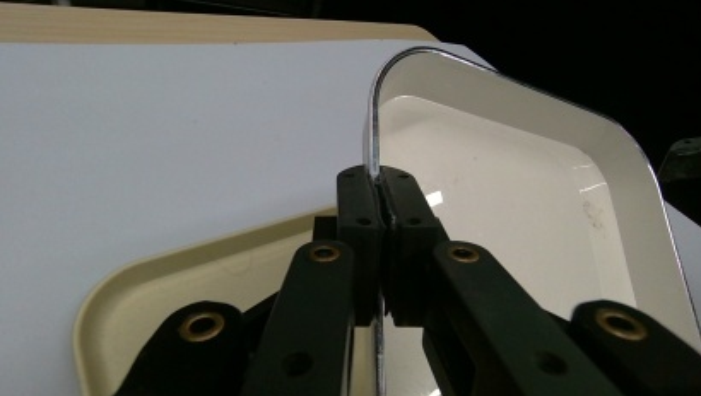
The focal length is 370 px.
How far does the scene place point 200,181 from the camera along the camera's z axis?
0.242 m

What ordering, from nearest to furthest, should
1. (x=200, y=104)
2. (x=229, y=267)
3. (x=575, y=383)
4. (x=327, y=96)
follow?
(x=575, y=383) < (x=229, y=267) < (x=200, y=104) < (x=327, y=96)

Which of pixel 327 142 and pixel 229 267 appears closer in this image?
pixel 229 267

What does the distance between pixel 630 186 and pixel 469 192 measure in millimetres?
87

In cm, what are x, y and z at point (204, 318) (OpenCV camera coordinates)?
(-2.3, 1.9, 5.7)

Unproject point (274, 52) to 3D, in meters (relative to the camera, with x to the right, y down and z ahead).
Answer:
(-0.079, -0.151, 0.381)

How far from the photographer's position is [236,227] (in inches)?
8.99

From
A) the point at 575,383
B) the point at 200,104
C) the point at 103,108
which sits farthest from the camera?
the point at 200,104

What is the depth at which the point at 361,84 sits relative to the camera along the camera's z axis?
0.398m

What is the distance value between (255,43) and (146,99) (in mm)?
147

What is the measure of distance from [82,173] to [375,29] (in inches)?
16.74

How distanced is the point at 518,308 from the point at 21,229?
23.1cm

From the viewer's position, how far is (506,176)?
16.1 centimetres

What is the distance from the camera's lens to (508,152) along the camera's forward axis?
0.165 m

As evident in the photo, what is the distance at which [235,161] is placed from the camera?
264 millimetres

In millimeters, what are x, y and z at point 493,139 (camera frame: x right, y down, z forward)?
(62, -26, 163)

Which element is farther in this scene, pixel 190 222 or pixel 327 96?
pixel 327 96

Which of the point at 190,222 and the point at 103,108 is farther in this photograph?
the point at 103,108

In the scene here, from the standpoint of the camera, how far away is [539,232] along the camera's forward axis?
0.160 meters

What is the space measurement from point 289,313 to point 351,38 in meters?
0.473

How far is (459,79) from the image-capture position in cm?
14.7

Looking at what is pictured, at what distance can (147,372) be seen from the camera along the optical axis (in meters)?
0.048

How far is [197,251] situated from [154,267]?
0.022 meters
